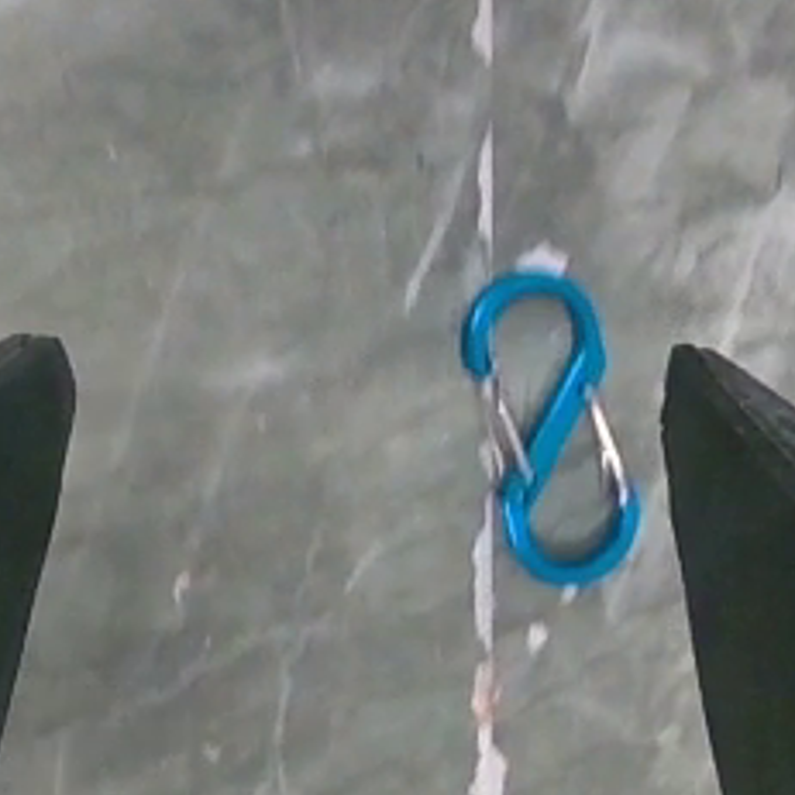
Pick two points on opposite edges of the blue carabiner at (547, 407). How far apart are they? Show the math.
True span ≈ 5.1 cm
Endpoints: (515, 274), (589, 582)
Span in the image = sqrt((589 - 515)^2 + (582 - 274)^2) = 317 px
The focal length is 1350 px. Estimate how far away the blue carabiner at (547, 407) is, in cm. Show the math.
Depth = focal length * true span / span in the image = 1350 * 5.1 / 317 = 21.7 cm
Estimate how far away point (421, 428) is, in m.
0.210
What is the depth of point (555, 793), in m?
0.221
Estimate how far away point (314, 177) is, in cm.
20.2
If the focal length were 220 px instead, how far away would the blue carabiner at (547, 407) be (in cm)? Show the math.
Depth = focal length * true span / span in the image = 220 * 5.1 / 317 = 3.5 cm
